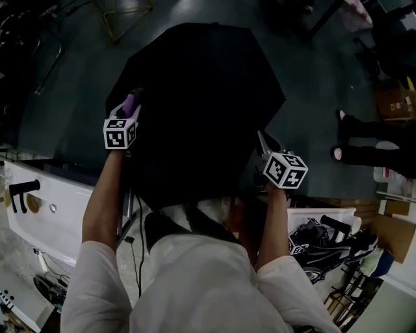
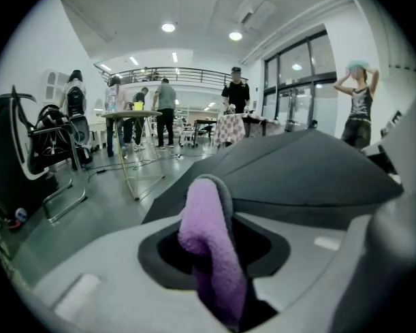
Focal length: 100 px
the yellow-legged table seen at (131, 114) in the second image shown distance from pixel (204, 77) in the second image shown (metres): 5.56
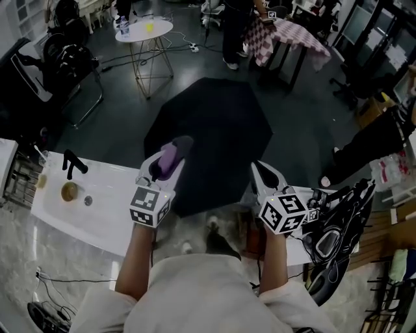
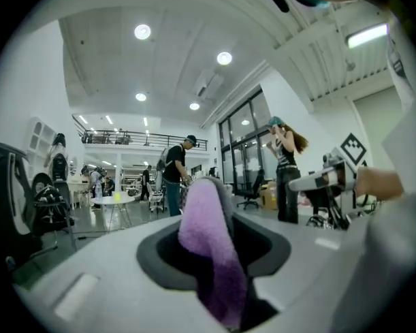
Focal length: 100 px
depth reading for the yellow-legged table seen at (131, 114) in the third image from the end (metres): 0.58
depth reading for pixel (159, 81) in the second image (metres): 3.76
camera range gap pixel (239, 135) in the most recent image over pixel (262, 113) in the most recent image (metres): 1.23
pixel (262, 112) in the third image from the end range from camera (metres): 4.36
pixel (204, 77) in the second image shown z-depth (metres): 4.21
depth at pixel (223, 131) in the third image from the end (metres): 1.45
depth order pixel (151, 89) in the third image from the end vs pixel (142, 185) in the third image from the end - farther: pixel (151, 89) in the third image from the end
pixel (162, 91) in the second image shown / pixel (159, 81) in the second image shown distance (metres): 3.31
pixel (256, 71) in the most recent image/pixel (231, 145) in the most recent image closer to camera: pixel (256, 71) in the most recent image
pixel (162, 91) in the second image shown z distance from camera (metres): 1.83
